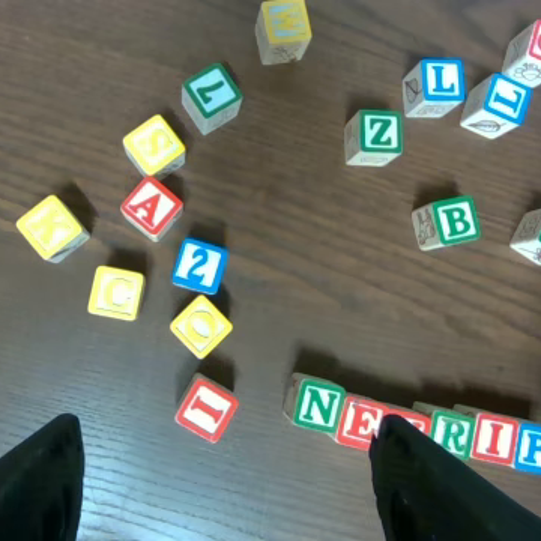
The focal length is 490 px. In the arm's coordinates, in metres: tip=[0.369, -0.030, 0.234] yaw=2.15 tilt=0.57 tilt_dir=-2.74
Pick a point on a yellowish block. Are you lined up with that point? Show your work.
Yellowish block: pixel (152, 143)
Going straight down, the gripper lands at: (181, 356)
Offset right in the image ~ -0.022 m
Offset up in the image ~ 0.136 m
Image right, in the arm's axes = (cos(yaw), sin(yaw)) = (cos(2.15), sin(2.15)) = (-0.547, 0.837)
Image up, in the arm's axes = (-sin(yaw), cos(yaw)) = (-0.837, -0.547)
Move = offset right * image right + offset up * image up = -0.022 * (-0.547, 0.837) + 0.136 * (-0.837, -0.547) = (-0.102, -0.093) m
Target = tip + move = (0.369, -0.030) + (-0.102, -0.093) = (0.267, -0.123) m
Distance to move = sqrt((-0.102)**2 + (-0.093)**2) = 0.138 m
Lined up (within 0.02 m)? 0.138 >= 0.02, so no
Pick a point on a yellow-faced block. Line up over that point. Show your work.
Yellow-faced block: pixel (202, 328)
Going straight down, the gripper lands at: (181, 356)
Offset right in the image ~ 0.011 m
Offset up in the image ~ 0.019 m
Image right, in the arm's axes = (cos(yaw), sin(yaw)) = (cos(2.15), sin(2.15)) = (-0.547, 0.837)
Image up, in the arm's axes = (-sin(yaw), cos(yaw)) = (-0.837, -0.547)
Move = offset right * image right + offset up * image up = 0.011 * (-0.547, 0.837) + 0.019 * (-0.837, -0.547) = (-0.022, -0.001) m
Target = tip + move = (0.369, -0.030) + (-0.022, -0.001) = (0.347, -0.031) m
Distance to move = sqrt((-0.022)**2 + (-0.001)**2) = 0.022 m
Lined up before the move (within 0.02 m)? 0.022 >= 0.02, so no
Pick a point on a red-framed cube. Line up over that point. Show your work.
Red-framed cube: pixel (152, 208)
Going straight down, the gripper lands at: (181, 356)
Offset right in the image ~ -0.021 m
Offset up in the image ~ 0.094 m
Image right, in the arm's axes = (cos(yaw), sin(yaw)) = (cos(2.15), sin(2.15)) = (-0.547, 0.837)
Image up, in the arm's axes = (-sin(yaw), cos(yaw)) = (-0.837, -0.547)
Move = offset right * image right + offset up * image up = -0.021 * (-0.547, 0.837) + 0.094 * (-0.837, -0.547) = (-0.067, -0.069) m
Target = tip + move = (0.369, -0.030) + (-0.067, -0.069) = (0.302, -0.099) m
Distance to move = sqrt((-0.067)**2 + (-0.069)**2) = 0.096 m
Lined up before the move (within 0.02 m)? 0.096 >= 0.02, so no
